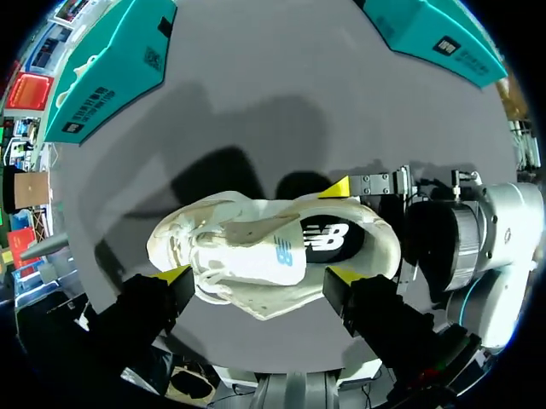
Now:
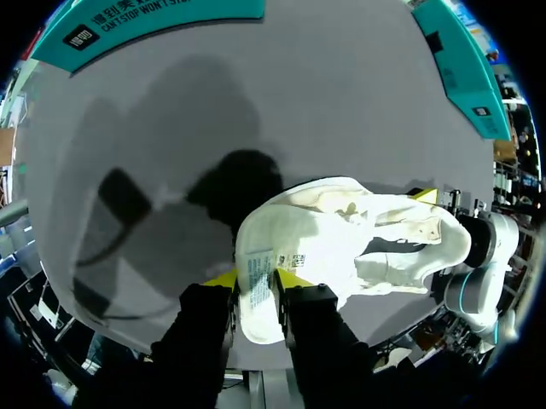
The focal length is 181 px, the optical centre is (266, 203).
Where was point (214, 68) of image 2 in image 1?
[142, 135]
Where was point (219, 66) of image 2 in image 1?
[144, 132]
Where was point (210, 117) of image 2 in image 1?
[144, 169]
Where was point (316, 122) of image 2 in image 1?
[199, 152]
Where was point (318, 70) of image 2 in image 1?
[199, 106]
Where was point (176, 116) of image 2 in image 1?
[130, 172]
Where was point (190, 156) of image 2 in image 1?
[139, 196]
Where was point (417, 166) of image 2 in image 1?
[339, 152]
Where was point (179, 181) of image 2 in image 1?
[137, 212]
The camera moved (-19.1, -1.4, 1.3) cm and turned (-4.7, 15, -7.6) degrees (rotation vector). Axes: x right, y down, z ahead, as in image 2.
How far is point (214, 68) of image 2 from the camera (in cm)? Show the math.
Same point in image 1: (142, 135)
Lens distortion: too large to triangulate
Estimated depth ≈ 15.5 cm
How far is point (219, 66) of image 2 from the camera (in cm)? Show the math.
Same point in image 1: (144, 132)
Lens distortion: too large to triangulate
Estimated depth ≈ 15.5 cm
